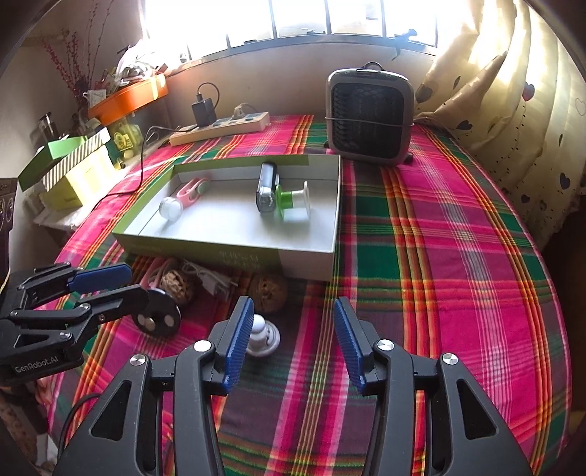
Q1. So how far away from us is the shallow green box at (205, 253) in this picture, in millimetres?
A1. ~175 millimetres

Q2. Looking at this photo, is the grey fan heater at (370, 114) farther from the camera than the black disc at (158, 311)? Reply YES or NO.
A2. YES

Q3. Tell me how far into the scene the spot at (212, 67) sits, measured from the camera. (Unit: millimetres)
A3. ~465 millimetres

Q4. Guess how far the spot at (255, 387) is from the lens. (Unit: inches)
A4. ~5 inches

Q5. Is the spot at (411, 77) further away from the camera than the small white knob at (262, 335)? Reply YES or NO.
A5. YES

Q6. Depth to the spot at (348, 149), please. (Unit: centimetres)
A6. ~28 centimetres

